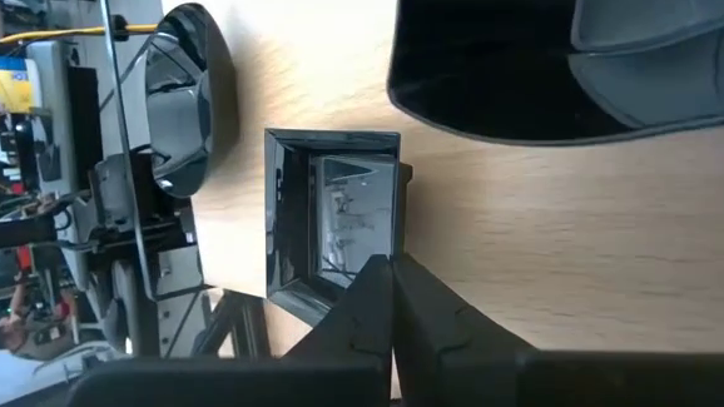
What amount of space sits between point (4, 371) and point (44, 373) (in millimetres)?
290

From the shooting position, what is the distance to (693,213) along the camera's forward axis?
0.071 meters

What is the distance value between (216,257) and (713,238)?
0.733 ft

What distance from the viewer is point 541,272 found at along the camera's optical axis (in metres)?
0.091

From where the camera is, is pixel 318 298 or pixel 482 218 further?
pixel 318 298

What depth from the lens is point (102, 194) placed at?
1.396 feet

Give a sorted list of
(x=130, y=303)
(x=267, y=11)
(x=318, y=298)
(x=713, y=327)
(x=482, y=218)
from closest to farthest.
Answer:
(x=713, y=327) < (x=482, y=218) < (x=318, y=298) < (x=267, y=11) < (x=130, y=303)

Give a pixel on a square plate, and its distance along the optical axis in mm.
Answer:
(328,218), 140 mm

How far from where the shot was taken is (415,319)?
76 millimetres

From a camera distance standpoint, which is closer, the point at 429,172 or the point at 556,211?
the point at 556,211

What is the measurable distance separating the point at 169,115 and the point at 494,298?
0.156 meters

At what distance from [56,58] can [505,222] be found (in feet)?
2.742

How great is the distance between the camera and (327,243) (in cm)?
14.2

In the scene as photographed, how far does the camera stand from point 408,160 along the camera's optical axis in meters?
0.115

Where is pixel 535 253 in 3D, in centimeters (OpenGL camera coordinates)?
(3.9, -1.1, -9.2)

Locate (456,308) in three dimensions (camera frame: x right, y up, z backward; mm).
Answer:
(17, -19, -74)

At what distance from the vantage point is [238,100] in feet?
0.607

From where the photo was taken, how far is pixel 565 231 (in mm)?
86
